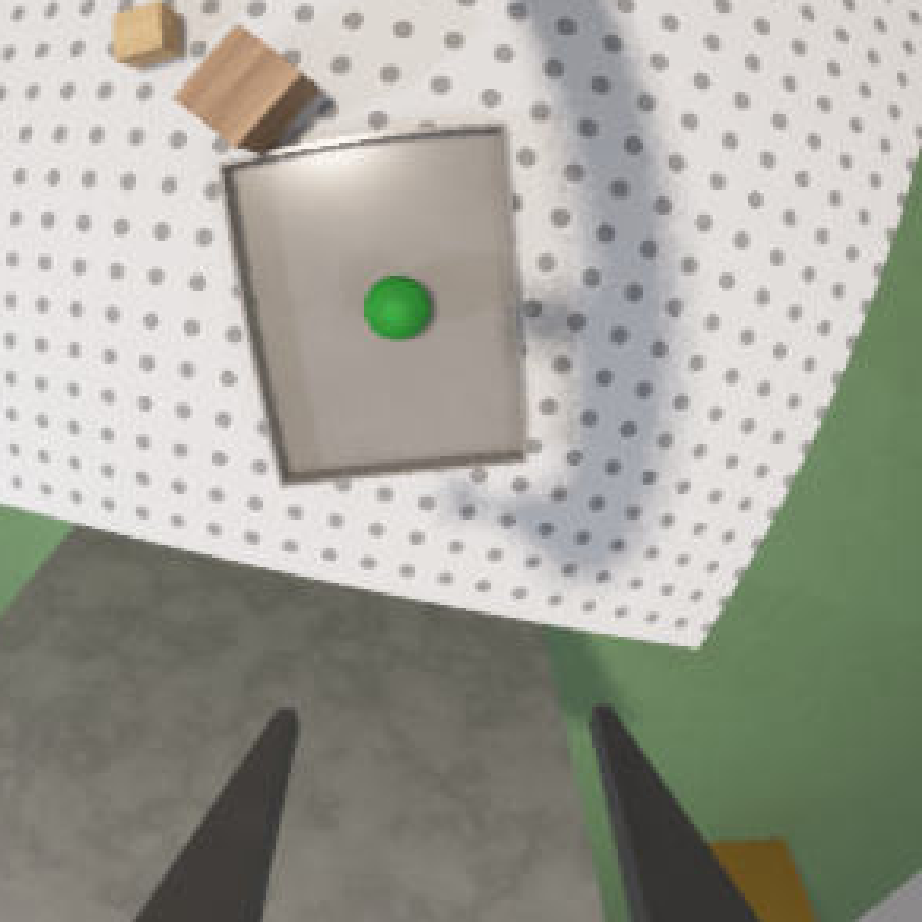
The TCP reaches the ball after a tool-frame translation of 2.5 cm to the left, 5.8 cm up and 23.9 cm forward.
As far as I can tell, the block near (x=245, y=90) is 24.5 cm from the camera.
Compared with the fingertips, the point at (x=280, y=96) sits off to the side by 8.3 cm to the left.
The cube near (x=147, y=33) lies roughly 38.4 cm from the fingertips.
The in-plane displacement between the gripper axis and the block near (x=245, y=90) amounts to 10.1 cm to the left and 18.7 cm up.
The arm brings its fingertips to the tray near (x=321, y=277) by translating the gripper 7.5 cm to the left, 7.4 cm up and 27.8 cm forward.
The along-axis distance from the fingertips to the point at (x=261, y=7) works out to 27.7 cm.
